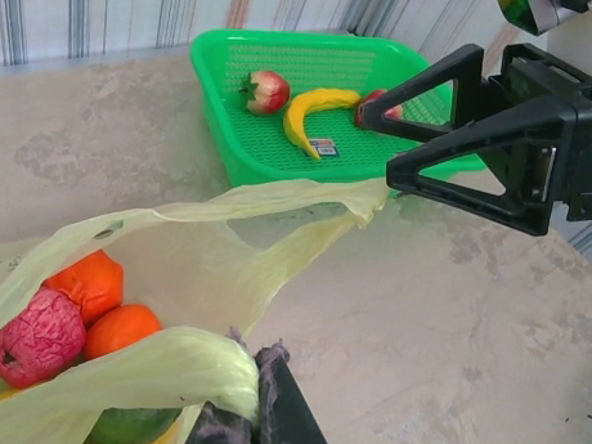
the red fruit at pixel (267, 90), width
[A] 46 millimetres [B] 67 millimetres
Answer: [B]
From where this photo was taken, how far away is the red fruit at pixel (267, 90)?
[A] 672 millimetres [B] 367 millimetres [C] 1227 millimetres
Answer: [A]
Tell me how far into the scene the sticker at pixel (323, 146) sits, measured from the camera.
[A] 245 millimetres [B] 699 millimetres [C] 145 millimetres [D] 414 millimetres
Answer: [B]
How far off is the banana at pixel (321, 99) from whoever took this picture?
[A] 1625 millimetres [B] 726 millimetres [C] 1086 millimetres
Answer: [B]
